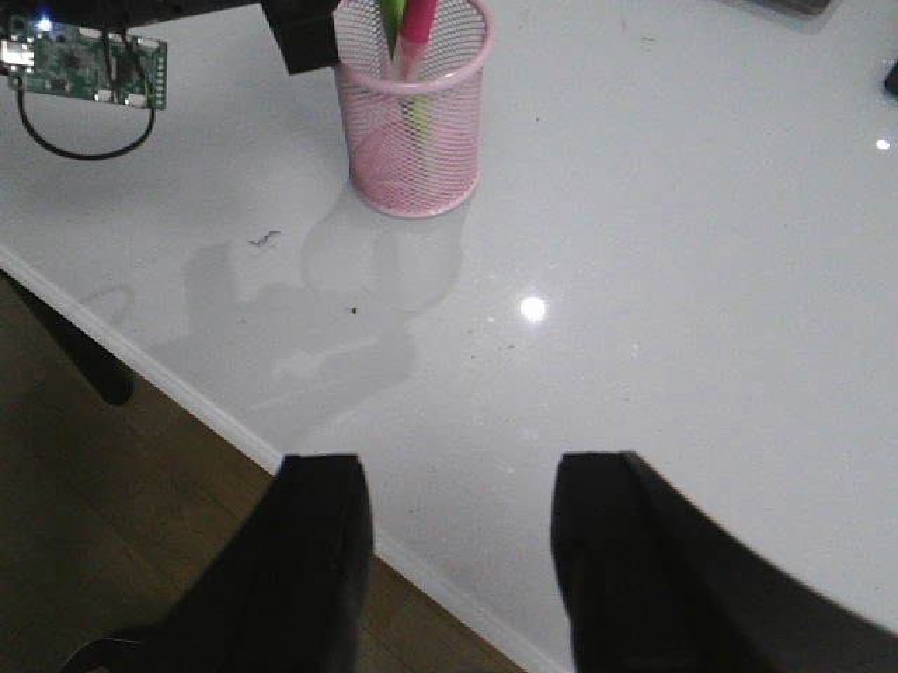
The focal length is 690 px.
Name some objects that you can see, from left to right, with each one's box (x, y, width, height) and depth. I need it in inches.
pink mesh pen holder: [334, 0, 158, 217], 14.4 in
pink pen: [393, 0, 45, 81], 13.7 in

